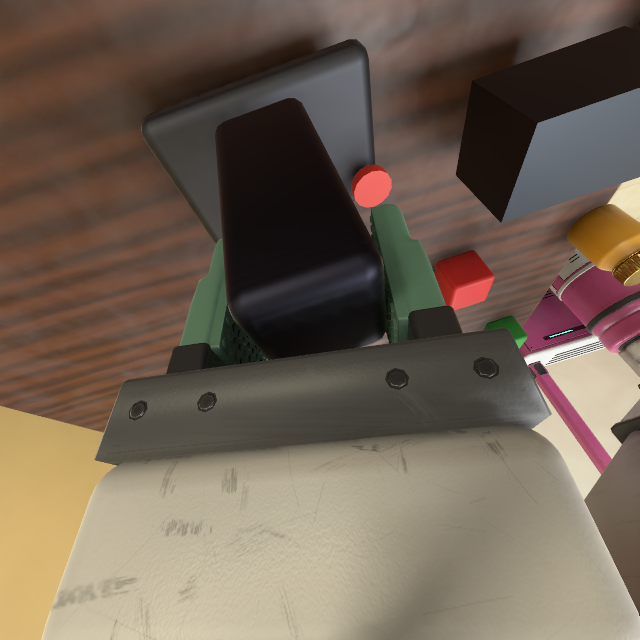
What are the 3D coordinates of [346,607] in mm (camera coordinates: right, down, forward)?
(4, 42, 44)

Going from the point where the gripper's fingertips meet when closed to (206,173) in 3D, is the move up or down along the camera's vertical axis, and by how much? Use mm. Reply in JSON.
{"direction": "up", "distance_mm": 61}

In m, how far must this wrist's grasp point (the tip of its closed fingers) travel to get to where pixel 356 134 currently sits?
0.104

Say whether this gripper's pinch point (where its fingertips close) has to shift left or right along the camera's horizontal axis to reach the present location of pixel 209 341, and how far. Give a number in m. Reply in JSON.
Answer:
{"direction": "left", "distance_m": 0.030}

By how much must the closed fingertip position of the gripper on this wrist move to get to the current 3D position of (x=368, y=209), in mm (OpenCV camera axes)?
(49, -78, 155)

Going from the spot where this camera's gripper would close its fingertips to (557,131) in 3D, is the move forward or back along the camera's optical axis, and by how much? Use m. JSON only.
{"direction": "forward", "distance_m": 0.019}

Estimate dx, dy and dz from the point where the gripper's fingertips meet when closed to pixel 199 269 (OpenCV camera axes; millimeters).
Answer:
(-117, -23, 166)

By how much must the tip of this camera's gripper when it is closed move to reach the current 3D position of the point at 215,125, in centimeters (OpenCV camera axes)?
(-5.4, -7.8, 3.2)

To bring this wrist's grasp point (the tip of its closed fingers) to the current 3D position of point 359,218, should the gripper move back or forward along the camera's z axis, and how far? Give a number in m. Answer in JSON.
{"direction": "back", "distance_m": 0.052}

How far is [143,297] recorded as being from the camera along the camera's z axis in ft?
1.004

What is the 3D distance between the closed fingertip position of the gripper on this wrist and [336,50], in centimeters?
11.4

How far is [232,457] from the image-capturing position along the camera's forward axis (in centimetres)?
6.1

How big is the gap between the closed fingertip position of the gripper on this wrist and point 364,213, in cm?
18.1

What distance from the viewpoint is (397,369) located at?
6.4cm

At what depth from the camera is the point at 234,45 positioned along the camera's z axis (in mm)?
171

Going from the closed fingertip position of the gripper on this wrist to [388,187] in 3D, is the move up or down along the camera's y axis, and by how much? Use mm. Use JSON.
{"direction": "up", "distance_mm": 61}

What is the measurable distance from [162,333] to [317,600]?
1.205 feet

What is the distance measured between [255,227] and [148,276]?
25.4 centimetres

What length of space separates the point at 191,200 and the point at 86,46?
0.087m

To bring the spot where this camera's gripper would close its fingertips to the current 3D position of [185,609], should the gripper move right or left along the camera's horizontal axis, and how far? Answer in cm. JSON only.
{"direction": "left", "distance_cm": 1.9}
